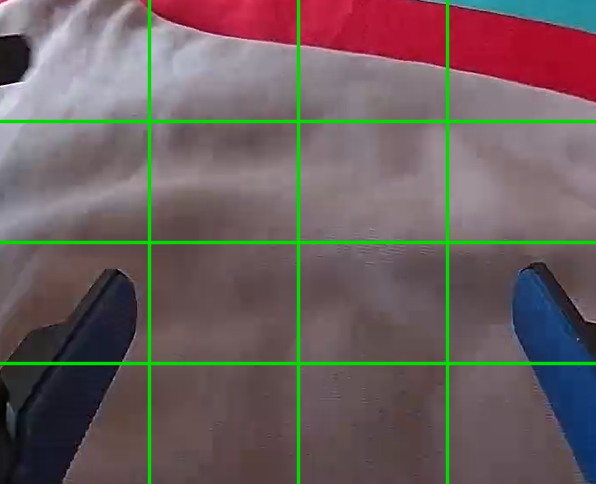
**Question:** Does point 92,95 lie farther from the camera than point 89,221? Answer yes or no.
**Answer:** yes

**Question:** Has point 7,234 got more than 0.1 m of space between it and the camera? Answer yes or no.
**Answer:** yes

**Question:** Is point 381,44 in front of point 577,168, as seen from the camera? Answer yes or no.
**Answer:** no

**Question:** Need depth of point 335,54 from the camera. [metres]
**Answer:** 0.224 m

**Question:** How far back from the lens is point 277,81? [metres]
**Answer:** 0.222 m

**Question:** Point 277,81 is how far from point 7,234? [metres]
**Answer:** 0.132 m

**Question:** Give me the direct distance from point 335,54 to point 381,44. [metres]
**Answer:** 0.037 m

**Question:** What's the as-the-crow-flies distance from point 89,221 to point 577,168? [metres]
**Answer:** 0.188 m

